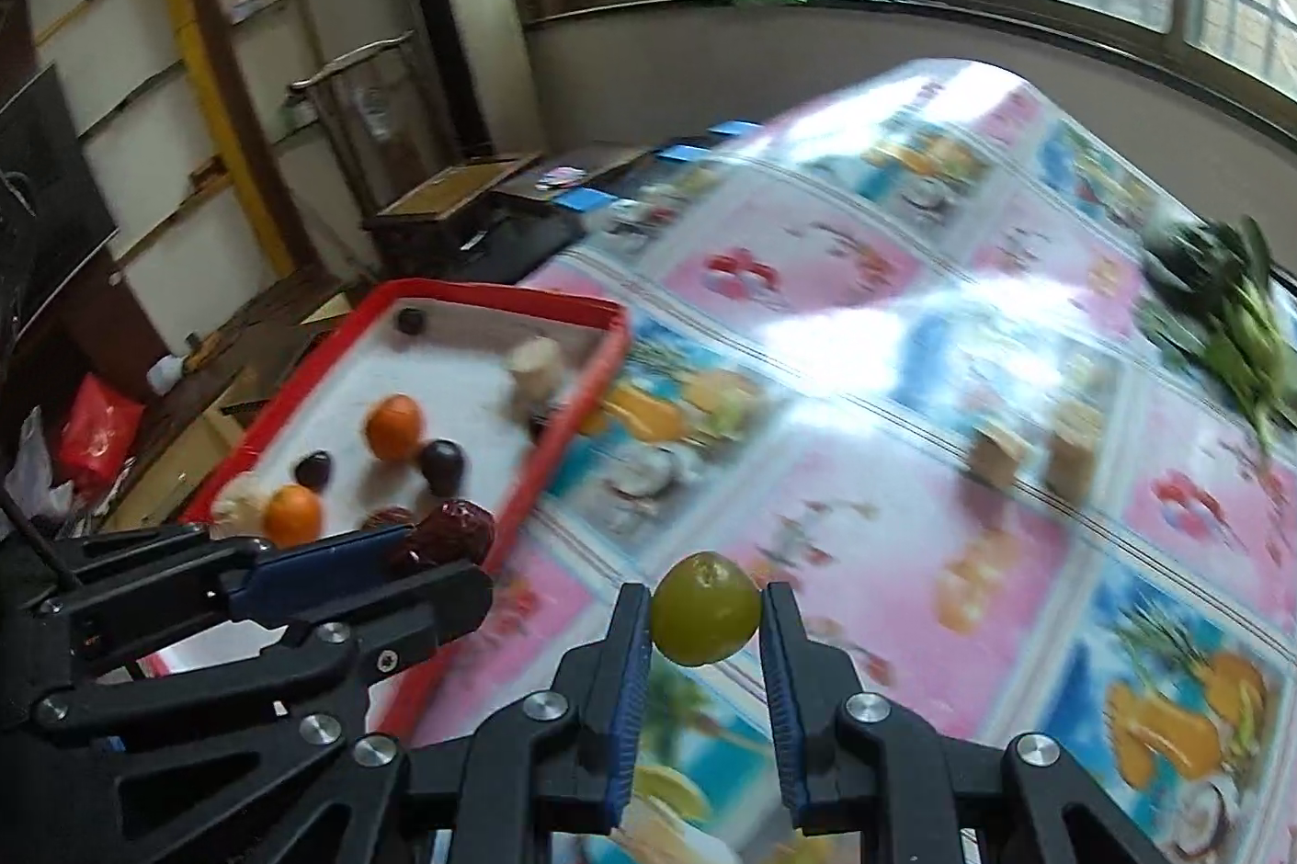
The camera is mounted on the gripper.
Turn the picture a quarter turn clockwise: would the green grape-like fruit at pixel <705, 621> be below or above the date at pixel <456, 529>? Return JSON.
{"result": "below"}

Turn this photo 90° to the right: does the green grape-like fruit at pixel <705, 621> end up below or above the date at pixel <456, 529>? Return JSON.
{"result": "below"}

